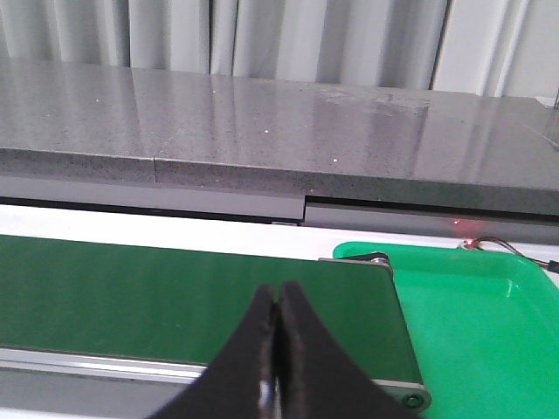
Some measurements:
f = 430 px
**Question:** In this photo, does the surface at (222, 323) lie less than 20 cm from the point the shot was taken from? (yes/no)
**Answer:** No.

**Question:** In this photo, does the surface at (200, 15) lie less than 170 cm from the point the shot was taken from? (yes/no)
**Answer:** Yes.

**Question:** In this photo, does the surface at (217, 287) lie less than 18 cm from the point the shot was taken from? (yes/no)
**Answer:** No.

